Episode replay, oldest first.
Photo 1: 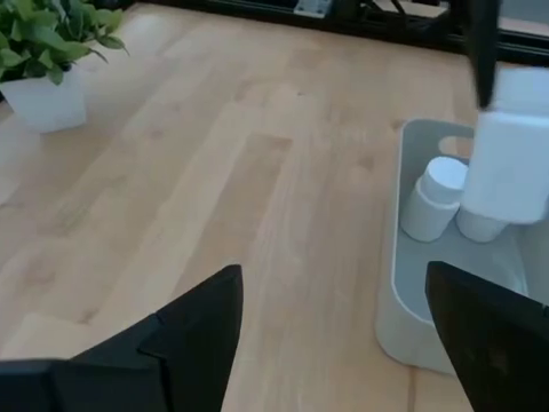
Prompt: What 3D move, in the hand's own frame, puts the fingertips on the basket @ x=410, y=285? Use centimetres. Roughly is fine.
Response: right 8 centimeters / down 11 centimeters / forward 17 centimeters

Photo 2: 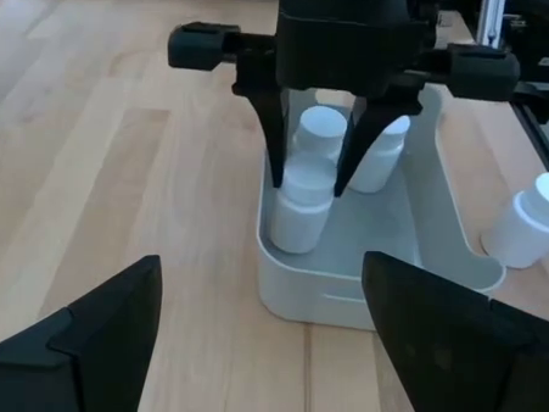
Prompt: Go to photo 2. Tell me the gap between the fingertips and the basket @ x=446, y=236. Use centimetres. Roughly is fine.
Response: 22 centimeters

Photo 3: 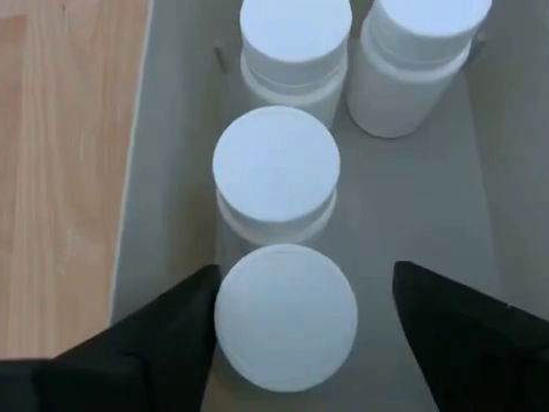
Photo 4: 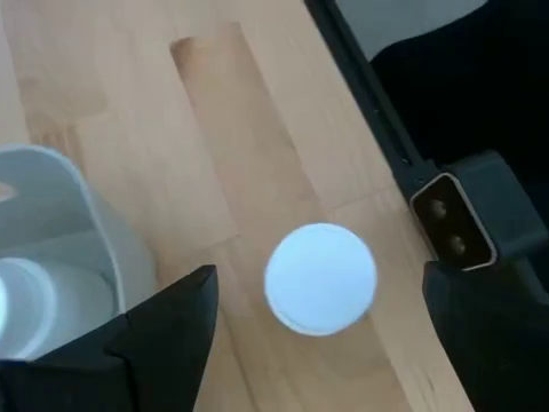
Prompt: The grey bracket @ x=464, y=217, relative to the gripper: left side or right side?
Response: right

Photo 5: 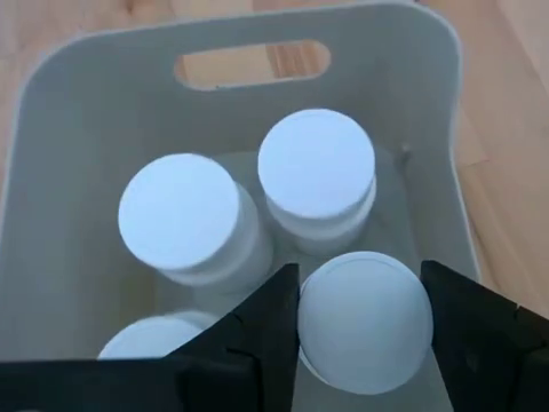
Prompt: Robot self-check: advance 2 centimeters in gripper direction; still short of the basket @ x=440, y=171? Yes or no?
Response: yes

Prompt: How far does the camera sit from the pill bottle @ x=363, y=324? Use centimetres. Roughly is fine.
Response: 9 centimeters

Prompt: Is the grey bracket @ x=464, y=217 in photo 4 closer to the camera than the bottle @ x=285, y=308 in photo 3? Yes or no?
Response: no

